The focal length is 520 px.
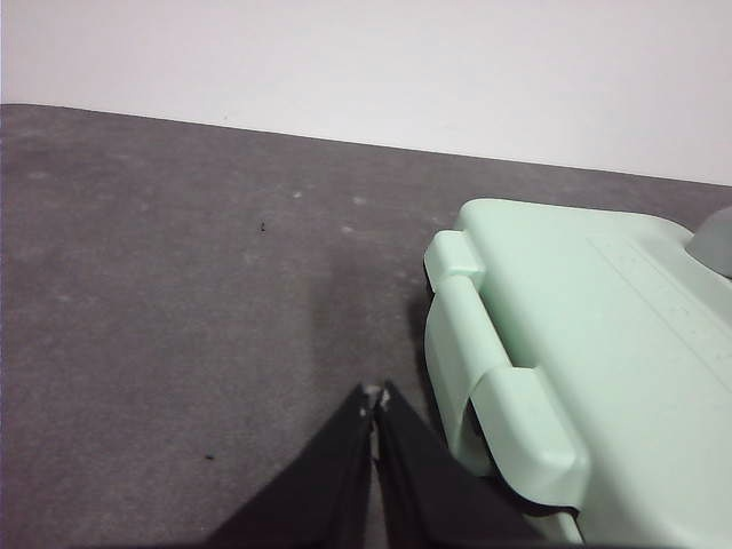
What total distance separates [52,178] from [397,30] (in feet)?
1.385

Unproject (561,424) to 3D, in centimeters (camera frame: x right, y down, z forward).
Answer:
(6.7, 5.4, 18.8)

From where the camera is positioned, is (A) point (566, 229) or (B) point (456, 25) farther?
(B) point (456, 25)

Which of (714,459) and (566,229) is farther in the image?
(566,229)

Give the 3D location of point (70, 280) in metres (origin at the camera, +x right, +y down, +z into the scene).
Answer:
(-0.204, 0.004, 0.351)

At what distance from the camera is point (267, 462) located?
0.254 m

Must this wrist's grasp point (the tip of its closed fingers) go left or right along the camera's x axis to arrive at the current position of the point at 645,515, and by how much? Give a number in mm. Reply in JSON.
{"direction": "right", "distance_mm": 81}

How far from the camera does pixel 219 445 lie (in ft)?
0.846

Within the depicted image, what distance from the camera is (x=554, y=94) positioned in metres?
0.704

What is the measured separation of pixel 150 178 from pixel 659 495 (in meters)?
0.494

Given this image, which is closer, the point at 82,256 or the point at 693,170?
the point at 82,256

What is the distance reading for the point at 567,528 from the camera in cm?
18.1

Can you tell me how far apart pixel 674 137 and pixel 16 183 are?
81.1 cm

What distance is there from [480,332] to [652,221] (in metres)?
0.191

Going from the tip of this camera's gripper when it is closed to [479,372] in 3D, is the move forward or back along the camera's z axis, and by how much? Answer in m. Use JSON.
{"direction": "forward", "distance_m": 0.099}

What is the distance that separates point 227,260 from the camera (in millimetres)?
403

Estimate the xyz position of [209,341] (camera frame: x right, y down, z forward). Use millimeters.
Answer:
(-102, 41, 321)

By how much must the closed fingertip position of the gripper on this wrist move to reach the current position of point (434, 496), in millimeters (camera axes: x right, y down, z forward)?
(7, 2, -49)

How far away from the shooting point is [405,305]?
0.386m

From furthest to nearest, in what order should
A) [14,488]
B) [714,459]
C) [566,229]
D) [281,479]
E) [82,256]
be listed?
[82,256] → [566,229] → [14,488] → [714,459] → [281,479]

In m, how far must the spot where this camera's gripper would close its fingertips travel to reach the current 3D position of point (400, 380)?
0.197

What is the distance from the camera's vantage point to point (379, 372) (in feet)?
1.049

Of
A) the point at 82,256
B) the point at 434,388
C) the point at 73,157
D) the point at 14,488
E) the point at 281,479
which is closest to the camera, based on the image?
the point at 281,479

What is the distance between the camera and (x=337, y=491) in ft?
0.251

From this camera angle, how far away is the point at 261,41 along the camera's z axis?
25.11 inches

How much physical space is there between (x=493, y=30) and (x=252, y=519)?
695 millimetres

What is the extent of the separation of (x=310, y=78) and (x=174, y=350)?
0.465m
